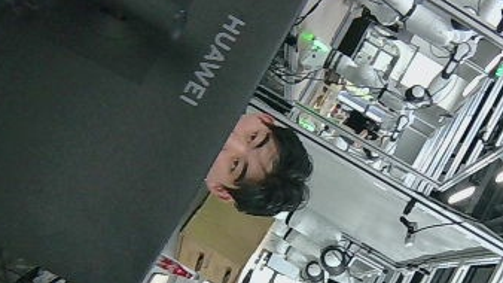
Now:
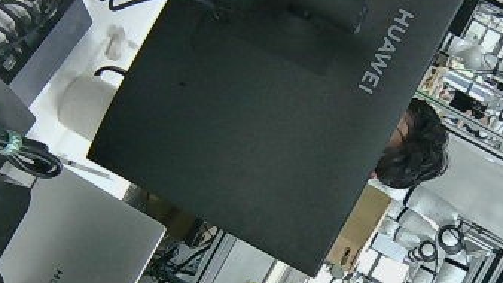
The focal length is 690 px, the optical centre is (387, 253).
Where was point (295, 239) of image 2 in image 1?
[103, 266]
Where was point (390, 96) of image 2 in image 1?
[218, 108]
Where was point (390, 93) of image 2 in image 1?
[218, 105]
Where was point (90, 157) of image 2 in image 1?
out of view
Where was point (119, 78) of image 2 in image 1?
out of view
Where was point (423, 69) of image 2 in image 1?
[253, 81]
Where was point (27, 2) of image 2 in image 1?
out of view
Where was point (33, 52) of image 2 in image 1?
out of view
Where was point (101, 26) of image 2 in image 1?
out of view
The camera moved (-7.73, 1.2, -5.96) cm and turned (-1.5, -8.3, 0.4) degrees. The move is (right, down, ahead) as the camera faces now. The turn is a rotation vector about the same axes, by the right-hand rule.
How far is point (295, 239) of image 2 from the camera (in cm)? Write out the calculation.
In image 1: (103, 266)
Lens distortion: small
With the camera's turn undone = (103, 266) rotated by (1.5, 8.3, -0.4) degrees = (214, 249)
Disparity in x = 214 - 295 = -81 px
Pixels from centre = 214 - 387 = -173 px
Depth = (focal length · move right - pixels from centre · move ahead) / disparity = (690 · (-7.73) - (-173) · (-5.96)) / (-81) = (-5333.7 - 1031.08) / (-81) = -6364.78 / (-81) = 78.6 cm
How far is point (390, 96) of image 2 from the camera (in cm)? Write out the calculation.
In image 1: (218, 108)
Lens distortion: small
With the camera's turn undone = (218, 108) rotated by (1.5, 8.3, -0.4) degrees = (319, 94)
Disparity in x = 319 - 390 = -71 px
Pixels from centre = 319 - 387 = -68 px
Depth = (focal length · move right - pixels from centre · move ahead) / disparity = (690 · (-7.73) - (-68) · (-5.96)) / (-71) = (-5333.7 - 405.28) / (-71) = -5738.98 / (-71) = 80.8 cm
